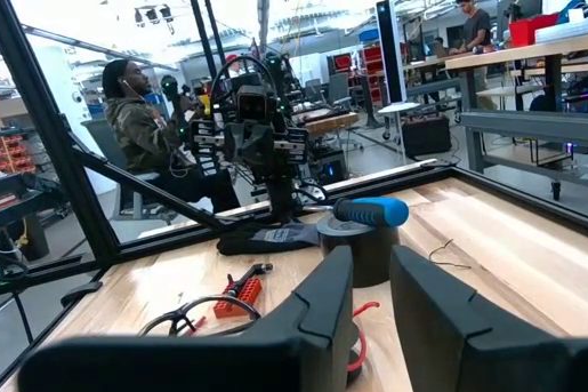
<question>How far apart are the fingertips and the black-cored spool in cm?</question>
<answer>32.8 cm.</answer>
